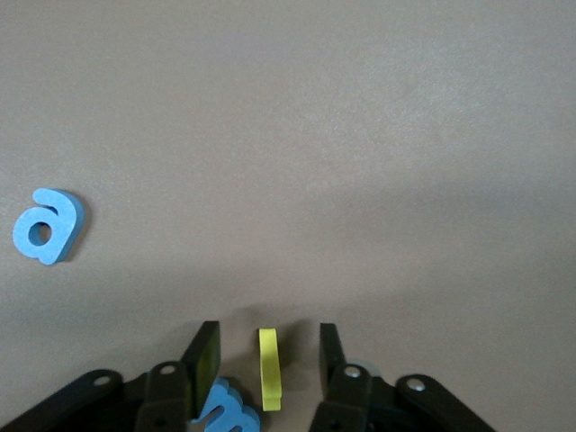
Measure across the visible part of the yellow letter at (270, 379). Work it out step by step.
Actual span ≈ 3.7 cm
Opposite edges: (268, 328), (272, 410)
Apparent span = sqrt((272 - 268)^2 + (410 - 328)^2) = 82 px
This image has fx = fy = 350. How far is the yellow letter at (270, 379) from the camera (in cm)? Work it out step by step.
Distance = focal length * actual span / apparent span = 350 * 3.7 / 82 = 15.8 cm
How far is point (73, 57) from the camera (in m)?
0.17
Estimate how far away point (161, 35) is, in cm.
16.8
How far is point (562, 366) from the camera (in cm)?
19.3
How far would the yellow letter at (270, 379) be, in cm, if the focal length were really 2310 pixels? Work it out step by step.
Distance = focal length * actual span / apparent span = 2310 * 3.7 / 82 = 104.2 cm
